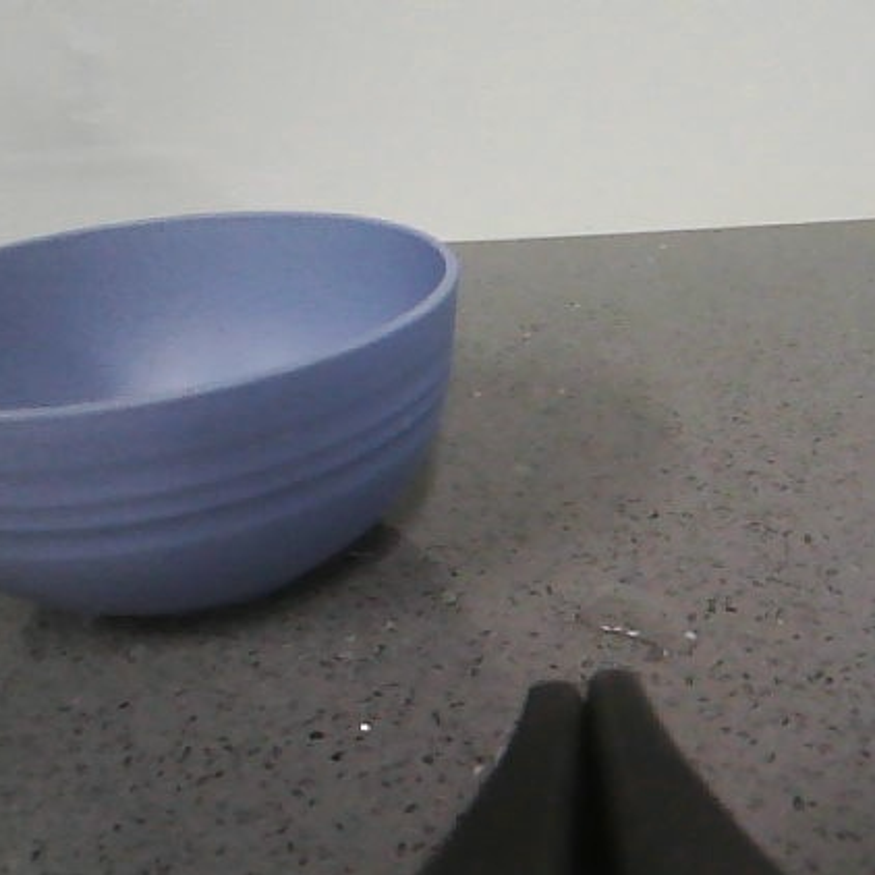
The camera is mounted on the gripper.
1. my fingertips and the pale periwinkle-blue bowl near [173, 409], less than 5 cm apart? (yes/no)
no
